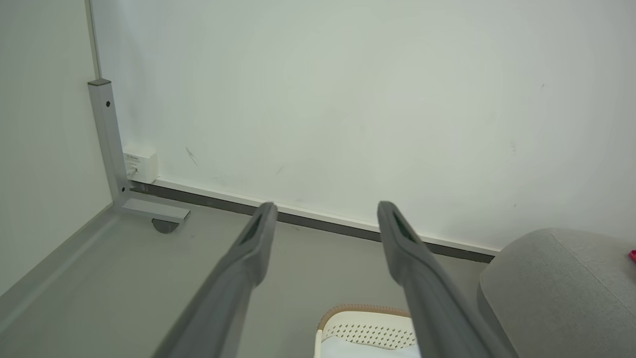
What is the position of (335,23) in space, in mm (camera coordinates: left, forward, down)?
(-40, 574, -350)

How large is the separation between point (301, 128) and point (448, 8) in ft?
1.421

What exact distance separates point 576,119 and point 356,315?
2.546ft

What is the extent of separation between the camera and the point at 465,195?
0.771 meters

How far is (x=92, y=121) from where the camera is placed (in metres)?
0.522

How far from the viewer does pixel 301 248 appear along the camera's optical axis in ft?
2.502

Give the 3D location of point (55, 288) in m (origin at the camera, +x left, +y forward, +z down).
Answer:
(0.556, 0.496, 0.231)

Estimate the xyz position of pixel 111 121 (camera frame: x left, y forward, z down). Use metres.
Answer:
(0.457, 0.551, -0.128)

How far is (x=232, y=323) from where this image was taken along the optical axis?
64mm

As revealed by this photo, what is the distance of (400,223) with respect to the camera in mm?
90

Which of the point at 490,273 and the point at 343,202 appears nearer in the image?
the point at 490,273

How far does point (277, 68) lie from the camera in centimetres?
62.2

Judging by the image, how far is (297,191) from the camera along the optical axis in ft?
2.586

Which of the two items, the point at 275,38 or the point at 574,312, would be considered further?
the point at 275,38

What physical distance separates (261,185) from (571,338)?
0.779m

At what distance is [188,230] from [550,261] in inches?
35.09

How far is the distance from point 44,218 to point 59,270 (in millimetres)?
159

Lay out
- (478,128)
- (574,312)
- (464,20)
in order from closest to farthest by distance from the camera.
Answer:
(574,312), (464,20), (478,128)

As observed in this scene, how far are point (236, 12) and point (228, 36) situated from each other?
55mm

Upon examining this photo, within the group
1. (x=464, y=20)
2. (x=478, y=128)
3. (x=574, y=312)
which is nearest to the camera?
(x=574, y=312)

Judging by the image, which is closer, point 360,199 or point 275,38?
point 275,38

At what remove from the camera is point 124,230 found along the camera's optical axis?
667 millimetres

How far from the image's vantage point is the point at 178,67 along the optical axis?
0.628 metres
